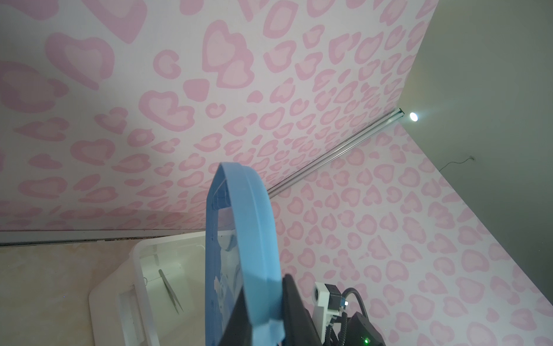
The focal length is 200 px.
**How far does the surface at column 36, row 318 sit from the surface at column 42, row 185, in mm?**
About 216 mm.

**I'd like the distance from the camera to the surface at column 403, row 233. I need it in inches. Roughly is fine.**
About 29 in.

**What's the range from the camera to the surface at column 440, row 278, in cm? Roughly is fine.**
About 68 cm.

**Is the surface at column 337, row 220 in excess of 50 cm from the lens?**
Yes.

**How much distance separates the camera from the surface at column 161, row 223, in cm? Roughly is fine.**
About 64 cm.

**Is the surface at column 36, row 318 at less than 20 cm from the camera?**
No.

